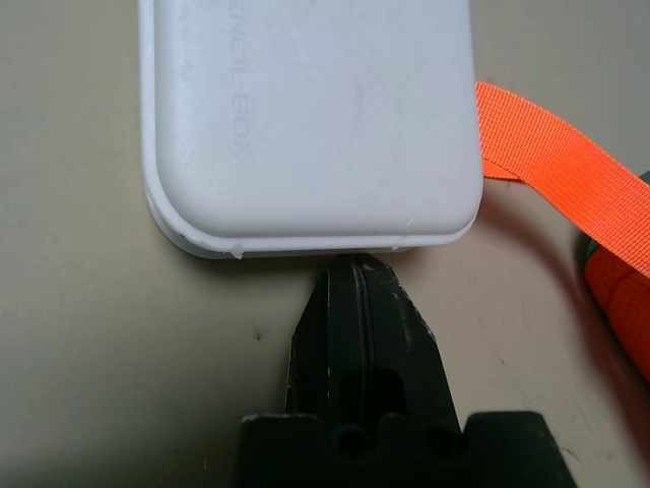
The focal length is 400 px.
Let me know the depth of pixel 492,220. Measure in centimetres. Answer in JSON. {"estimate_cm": 17.5}
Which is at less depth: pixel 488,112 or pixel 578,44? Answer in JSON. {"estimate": "pixel 488,112"}
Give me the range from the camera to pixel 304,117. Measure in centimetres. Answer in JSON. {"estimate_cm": 9.3}
